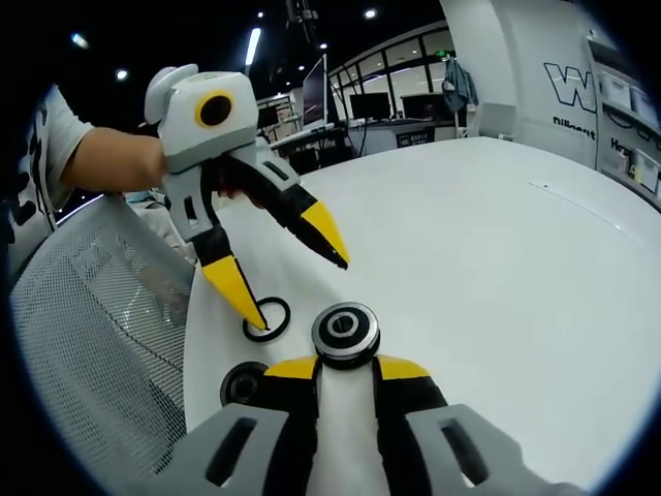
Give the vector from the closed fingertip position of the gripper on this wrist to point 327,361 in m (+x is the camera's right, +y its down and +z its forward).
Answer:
(-0.011, 0.004, -0.002)

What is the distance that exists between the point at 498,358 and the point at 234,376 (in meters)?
0.163

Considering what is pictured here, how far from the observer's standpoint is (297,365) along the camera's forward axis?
0.091 meters

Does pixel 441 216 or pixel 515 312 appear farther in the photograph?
pixel 441 216

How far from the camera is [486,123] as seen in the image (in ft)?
5.035

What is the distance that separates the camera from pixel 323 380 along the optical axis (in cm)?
11.8

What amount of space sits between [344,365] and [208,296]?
0.181 m

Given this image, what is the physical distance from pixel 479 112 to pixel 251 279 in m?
2.497

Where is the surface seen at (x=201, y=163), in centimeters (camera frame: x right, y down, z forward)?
(-10.4, -6.8, 13.1)

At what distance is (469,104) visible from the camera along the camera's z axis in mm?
1526

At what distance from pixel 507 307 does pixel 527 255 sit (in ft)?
0.253

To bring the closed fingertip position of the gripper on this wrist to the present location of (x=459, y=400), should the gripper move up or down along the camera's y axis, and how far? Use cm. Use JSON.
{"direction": "down", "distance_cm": 1.8}

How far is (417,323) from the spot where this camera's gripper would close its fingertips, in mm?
52

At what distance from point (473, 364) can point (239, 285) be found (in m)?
0.146

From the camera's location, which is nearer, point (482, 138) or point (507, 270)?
point (507, 270)

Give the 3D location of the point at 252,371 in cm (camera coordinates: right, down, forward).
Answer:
(-5.2, 7.1, 11.0)

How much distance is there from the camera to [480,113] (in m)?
1.541

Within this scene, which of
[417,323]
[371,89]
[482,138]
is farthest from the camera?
[371,89]

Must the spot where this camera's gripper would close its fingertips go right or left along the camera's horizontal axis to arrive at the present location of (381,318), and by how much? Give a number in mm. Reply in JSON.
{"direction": "right", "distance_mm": 26}

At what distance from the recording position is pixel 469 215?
0.234 meters

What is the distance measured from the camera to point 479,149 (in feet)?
1.793

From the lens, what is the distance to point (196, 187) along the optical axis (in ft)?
0.409

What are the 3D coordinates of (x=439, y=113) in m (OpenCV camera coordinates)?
(1.052, -1.489, 1.794)

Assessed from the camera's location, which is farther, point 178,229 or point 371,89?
point 371,89

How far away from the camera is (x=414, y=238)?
22.0 centimetres

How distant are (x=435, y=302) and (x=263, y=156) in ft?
0.574

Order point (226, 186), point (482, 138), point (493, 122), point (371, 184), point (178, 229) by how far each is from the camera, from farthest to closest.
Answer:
point (493, 122)
point (482, 138)
point (371, 184)
point (226, 186)
point (178, 229)
